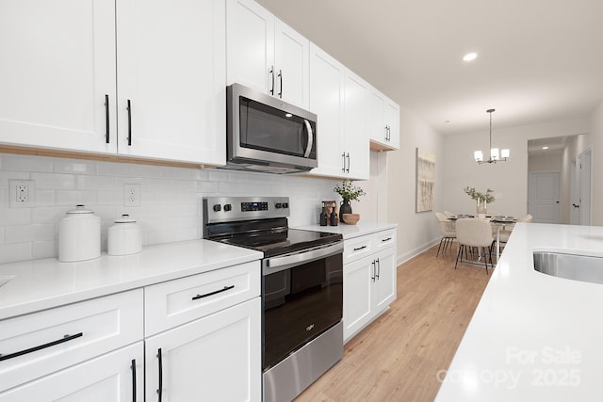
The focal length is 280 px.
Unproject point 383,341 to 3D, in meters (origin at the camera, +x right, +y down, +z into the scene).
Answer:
(0.67, 1.14, 2.29)

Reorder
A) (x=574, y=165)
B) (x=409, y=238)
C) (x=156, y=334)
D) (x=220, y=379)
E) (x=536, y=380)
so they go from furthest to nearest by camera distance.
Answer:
(x=574, y=165) → (x=409, y=238) → (x=220, y=379) → (x=156, y=334) → (x=536, y=380)

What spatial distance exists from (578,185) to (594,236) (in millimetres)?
6105

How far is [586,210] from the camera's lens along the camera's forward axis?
5.25 m

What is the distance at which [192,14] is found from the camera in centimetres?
143

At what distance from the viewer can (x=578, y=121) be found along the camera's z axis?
17.7ft

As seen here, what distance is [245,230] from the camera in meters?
1.99

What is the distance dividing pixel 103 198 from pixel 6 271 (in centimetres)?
47

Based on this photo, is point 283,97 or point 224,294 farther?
point 283,97

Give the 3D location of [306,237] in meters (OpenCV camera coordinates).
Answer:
(0.03, 0.24, 1.83)

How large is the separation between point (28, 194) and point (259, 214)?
1254mm

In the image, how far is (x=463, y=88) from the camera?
4.00 meters

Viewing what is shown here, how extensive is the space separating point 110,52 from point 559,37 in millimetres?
3734

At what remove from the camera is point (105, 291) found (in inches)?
35.3

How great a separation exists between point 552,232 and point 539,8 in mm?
1826

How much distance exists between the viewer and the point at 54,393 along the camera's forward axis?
0.82 meters

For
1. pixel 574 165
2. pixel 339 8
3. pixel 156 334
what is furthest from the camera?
pixel 574 165

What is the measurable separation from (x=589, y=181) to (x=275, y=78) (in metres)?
6.39

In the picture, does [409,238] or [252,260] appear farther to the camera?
[409,238]

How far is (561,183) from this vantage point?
28.1 feet

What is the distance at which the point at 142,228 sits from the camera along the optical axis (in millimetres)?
1555

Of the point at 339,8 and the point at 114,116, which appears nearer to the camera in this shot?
the point at 114,116

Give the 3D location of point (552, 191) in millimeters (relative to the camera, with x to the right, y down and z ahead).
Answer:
(7883, -296, 8844)
